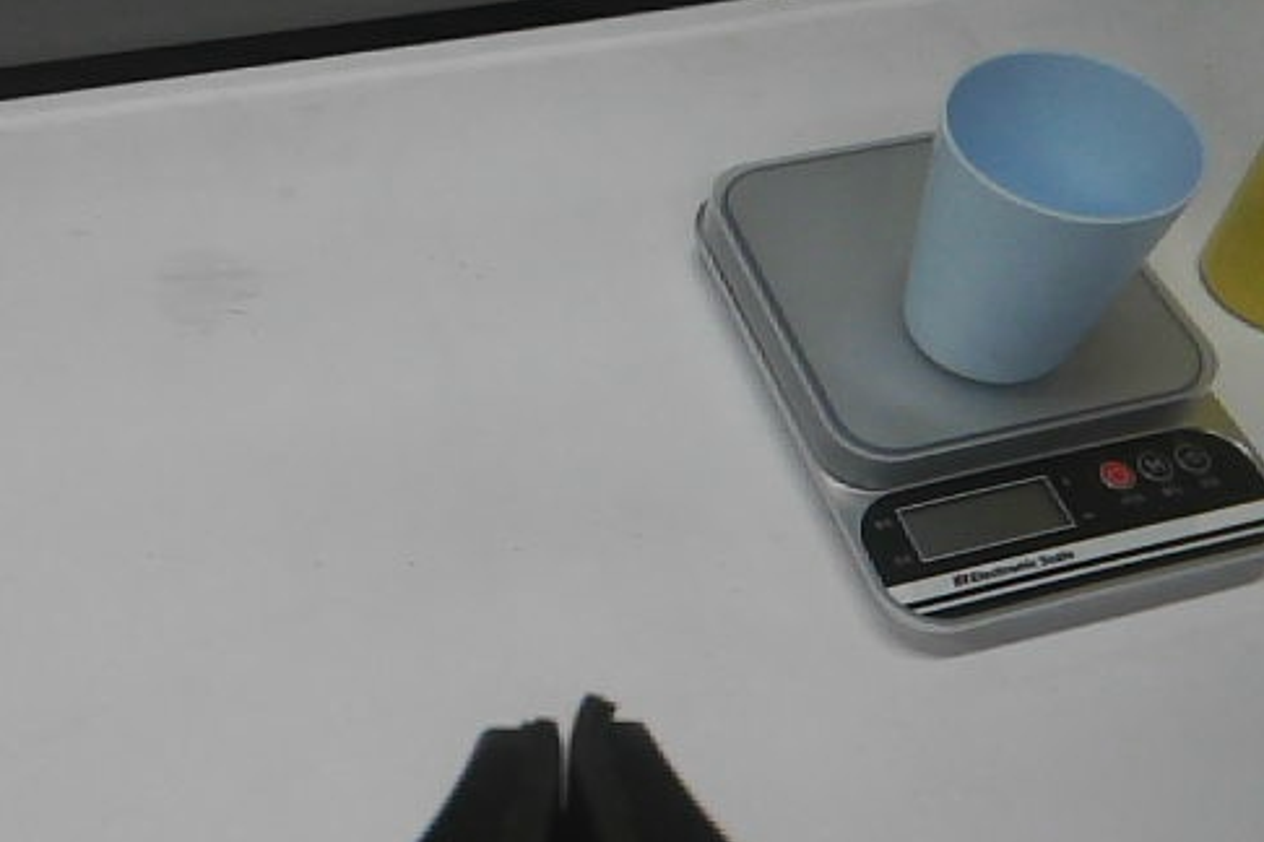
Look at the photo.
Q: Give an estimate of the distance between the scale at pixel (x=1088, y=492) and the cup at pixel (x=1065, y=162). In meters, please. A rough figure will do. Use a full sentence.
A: In the real scene, the scale at pixel (x=1088, y=492) and the cup at pixel (x=1065, y=162) are separated by 0.11 meters, point to point.
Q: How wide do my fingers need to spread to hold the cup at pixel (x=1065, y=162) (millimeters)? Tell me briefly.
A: For the cup at pixel (x=1065, y=162), the width is 70 millimeters.
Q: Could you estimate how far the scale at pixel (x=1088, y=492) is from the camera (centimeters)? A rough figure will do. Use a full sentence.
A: From the viewpoint of this photo, the scale at pixel (x=1088, y=492) is 42 centimeters away.
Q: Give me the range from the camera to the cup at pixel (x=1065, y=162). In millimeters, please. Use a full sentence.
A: From the lens, the cup at pixel (x=1065, y=162) is about 409 millimeters away.
